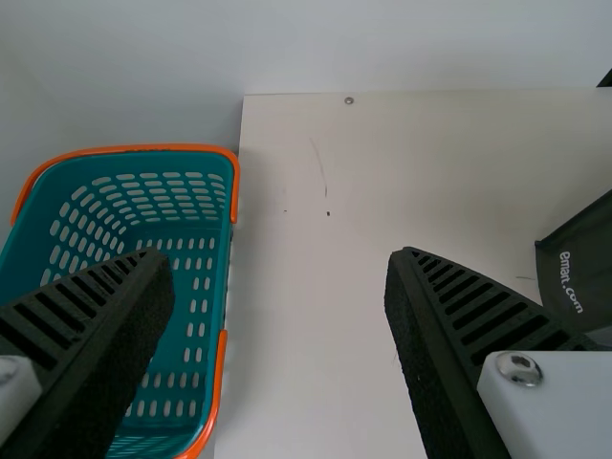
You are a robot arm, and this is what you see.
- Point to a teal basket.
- <182, 361>
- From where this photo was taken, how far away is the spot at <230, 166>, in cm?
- Depth: 46.8 cm.
